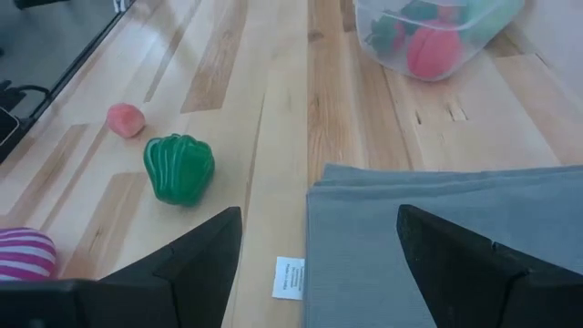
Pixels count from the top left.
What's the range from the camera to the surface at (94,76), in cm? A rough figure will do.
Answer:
39
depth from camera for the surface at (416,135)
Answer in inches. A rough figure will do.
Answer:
9
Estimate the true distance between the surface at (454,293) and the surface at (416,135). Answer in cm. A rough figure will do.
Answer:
18
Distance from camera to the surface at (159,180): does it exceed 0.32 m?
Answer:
No
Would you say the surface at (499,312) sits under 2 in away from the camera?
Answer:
No
